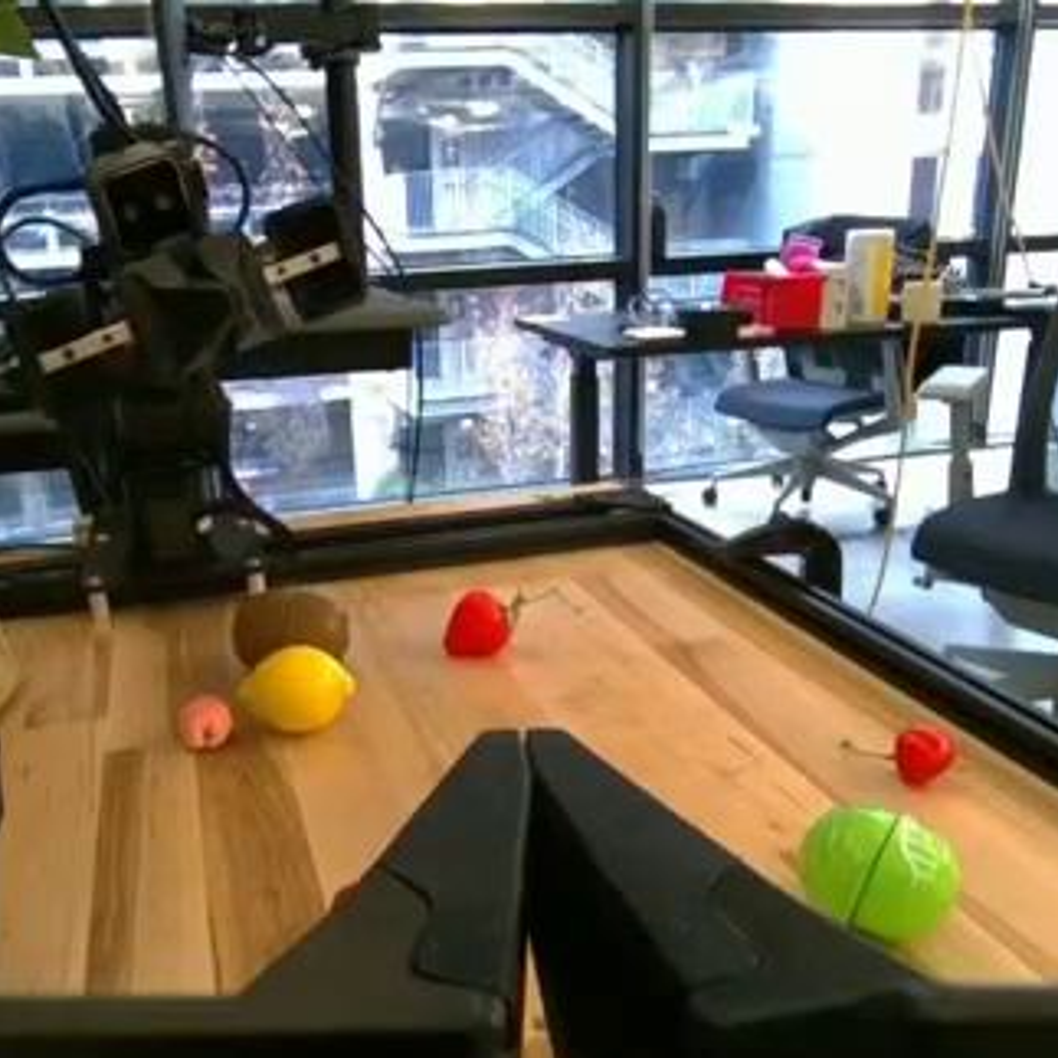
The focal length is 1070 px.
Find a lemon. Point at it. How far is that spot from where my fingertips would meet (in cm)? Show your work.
Where the fingertips would meet: at (538, 773), depth: about 10.9 cm
Lemon: at (299, 686), depth: about 51.5 cm
Forward = object depth - fingertip depth = 51.5 - 10.9 = 40.6 cm
Right of the fingertips: about -7.6 cm
Down from the fingertips: about 2.7 cm
Total distance = sqrt(forward^2 + right^2 + down^2) = sqrt(40.6^2 + (-7.6)^2 + 2.7^2) = 41.4 cm
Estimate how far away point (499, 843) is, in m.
0.078
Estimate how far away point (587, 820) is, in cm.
8.3
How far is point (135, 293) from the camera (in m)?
0.531
